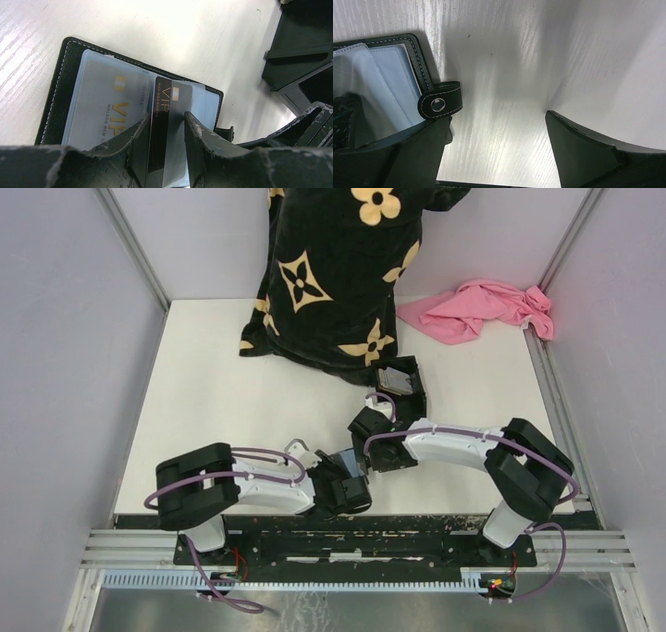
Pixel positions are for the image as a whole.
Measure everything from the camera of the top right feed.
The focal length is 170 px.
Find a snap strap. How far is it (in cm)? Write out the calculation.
Pixel: (439, 103)
Edges: (418, 103), (461, 97)
Span in the image = √((461 − 418)² + (103 − 97)²) = 43 px
True span ≈ 3.0 cm
Depth = focal length × true span ÷ span in the image = 170 × 3.0 ÷ 43 = 11.9 cm
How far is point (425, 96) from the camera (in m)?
0.12
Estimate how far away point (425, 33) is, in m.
0.12
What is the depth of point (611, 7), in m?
0.11
